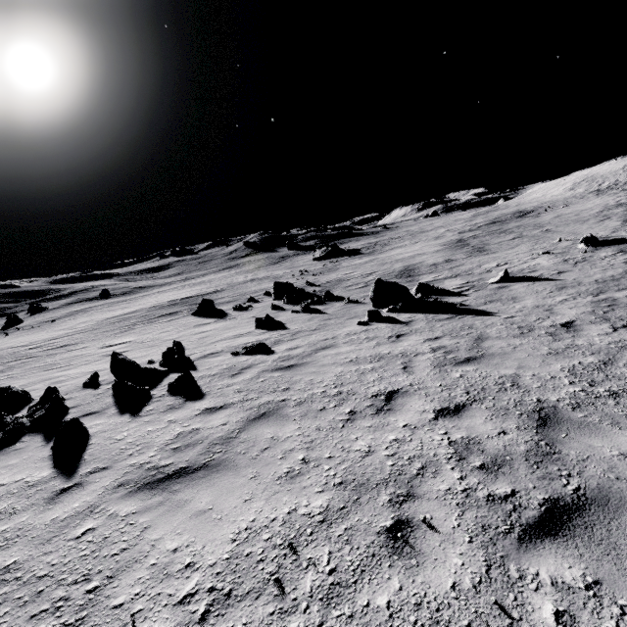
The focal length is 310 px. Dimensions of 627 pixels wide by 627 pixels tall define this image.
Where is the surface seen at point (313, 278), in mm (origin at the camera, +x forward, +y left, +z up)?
(30875, 48, 3425)

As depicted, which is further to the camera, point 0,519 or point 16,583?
point 0,519

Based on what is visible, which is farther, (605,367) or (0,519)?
(605,367)

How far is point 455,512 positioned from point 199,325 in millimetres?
17026

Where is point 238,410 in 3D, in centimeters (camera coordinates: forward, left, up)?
(570, 136, -177)

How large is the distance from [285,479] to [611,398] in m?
4.70

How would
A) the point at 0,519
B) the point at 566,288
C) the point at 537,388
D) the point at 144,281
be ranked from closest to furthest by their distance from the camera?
the point at 0,519 → the point at 537,388 → the point at 566,288 → the point at 144,281

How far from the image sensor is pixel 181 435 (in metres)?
5.07

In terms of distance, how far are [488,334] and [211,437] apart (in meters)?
7.15

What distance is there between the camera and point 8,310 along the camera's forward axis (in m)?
57.0

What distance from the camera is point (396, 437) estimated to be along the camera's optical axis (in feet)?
13.7

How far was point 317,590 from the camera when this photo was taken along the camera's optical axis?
2332mm

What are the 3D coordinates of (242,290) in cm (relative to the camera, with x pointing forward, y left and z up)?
(3231, 732, 237)

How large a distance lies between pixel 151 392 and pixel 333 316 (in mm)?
8354

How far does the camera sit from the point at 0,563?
2.98 meters

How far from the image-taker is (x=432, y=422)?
4.41 metres

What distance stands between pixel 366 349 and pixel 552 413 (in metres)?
4.57

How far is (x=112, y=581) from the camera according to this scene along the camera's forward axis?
2633 millimetres

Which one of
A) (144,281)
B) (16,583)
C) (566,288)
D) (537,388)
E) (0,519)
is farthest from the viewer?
(144,281)

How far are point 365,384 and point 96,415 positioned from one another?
554 cm

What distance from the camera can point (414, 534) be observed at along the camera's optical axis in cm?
270

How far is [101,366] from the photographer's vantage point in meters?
11.8

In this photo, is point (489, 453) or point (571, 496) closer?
point (571, 496)
